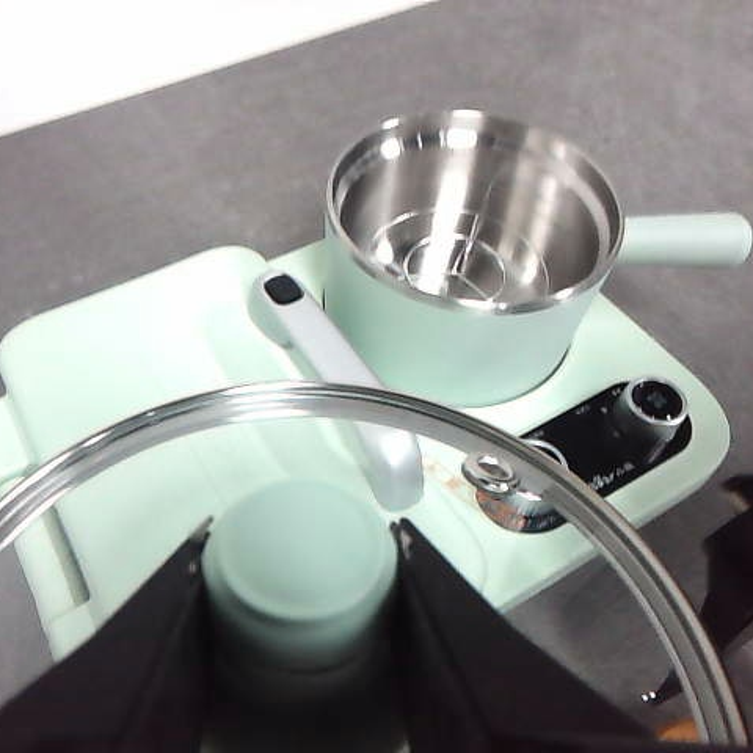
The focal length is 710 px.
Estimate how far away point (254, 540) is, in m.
0.109
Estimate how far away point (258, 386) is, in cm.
18.5
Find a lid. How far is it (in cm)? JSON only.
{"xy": [253, 471], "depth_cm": 34.7}
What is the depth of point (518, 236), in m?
0.442
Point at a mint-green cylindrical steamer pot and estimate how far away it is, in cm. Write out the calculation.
Position in the image: (476, 231)
Endpoints: (476, 404), (564, 140)
Size in the image = sqrt((564 - 476)^2 + (404 - 140)^2) = 278 px
Physical size: about 16.0 cm
Depth = focal length * physical size / size in the image = 710 * 16.0 / 278 = 40.9 cm
